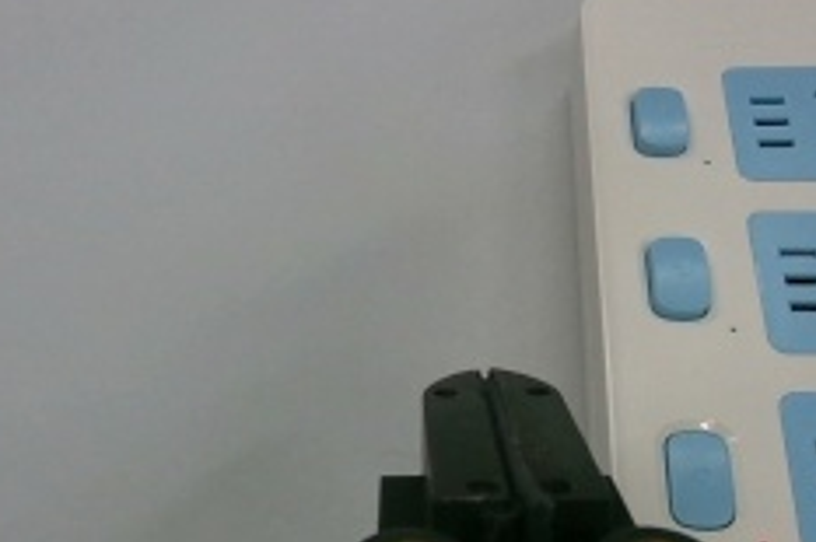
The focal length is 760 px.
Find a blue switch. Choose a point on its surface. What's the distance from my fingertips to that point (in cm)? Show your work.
Where the fingertips would meet: pixel (488, 431), depth ≈ 11.4 cm
Blue switch: pixel (698, 466), depth ≈ 14.0 cm
Ahead = object depth − fingertip depth = 14.0 − 11.4 = 2.6 cm
Right of the fingertips ≈ 4.1 cm
Down from the fingertips ≈ 0.8 cm
Straight-line distance = √(ahead² + right² + down²) = √(2.6² + 4.1² + 0.8²) = 4.9 cm
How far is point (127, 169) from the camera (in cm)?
21.5
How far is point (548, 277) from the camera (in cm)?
19.1
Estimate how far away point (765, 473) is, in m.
0.138
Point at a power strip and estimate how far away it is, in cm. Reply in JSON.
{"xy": [796, 435], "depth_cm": 14.0}
